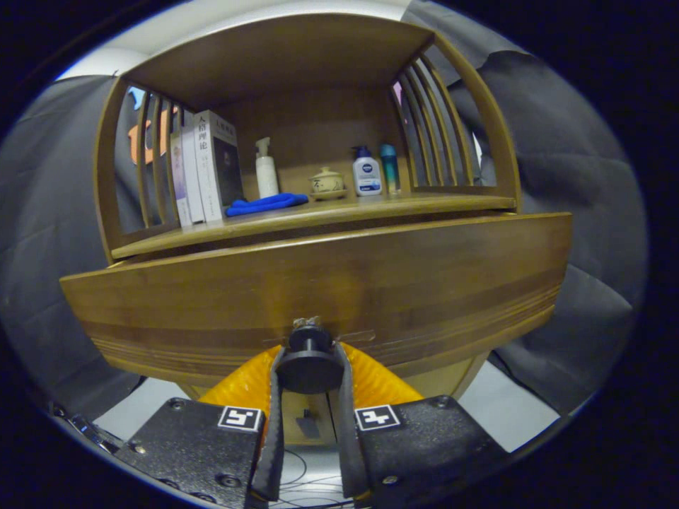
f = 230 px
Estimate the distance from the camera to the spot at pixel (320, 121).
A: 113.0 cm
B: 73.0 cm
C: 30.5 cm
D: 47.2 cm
D
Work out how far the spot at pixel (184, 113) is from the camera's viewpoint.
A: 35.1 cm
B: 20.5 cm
A
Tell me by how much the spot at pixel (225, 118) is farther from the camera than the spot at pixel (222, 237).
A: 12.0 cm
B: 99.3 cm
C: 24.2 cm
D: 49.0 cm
C
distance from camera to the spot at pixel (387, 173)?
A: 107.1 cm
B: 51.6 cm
B
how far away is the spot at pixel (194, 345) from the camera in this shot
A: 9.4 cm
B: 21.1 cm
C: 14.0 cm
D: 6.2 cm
C
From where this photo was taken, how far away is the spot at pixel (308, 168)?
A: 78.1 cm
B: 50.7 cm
B
